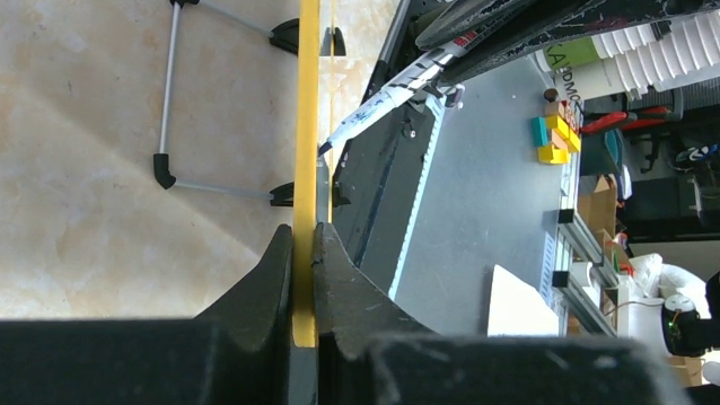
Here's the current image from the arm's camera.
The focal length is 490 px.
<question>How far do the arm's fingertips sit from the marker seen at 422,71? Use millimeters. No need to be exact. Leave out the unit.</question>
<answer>82</answer>
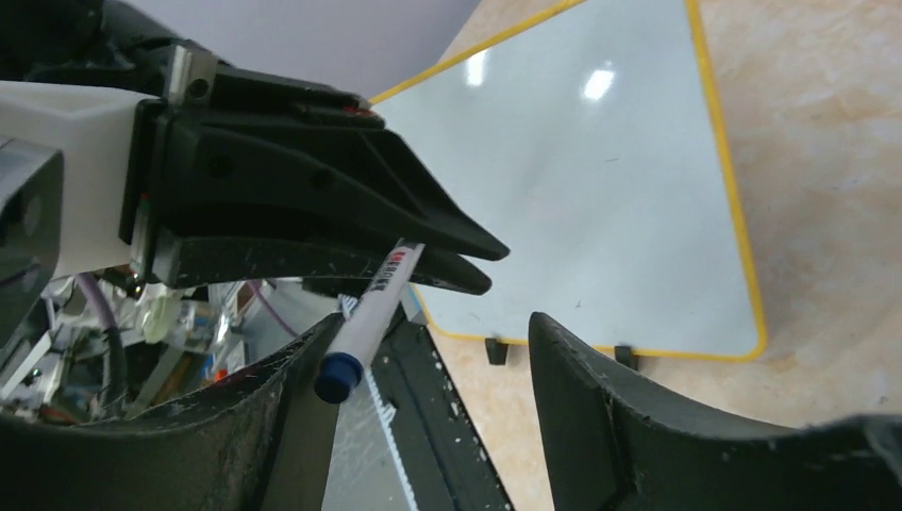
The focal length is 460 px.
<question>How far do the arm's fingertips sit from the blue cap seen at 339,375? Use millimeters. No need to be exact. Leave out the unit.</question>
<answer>47</answer>
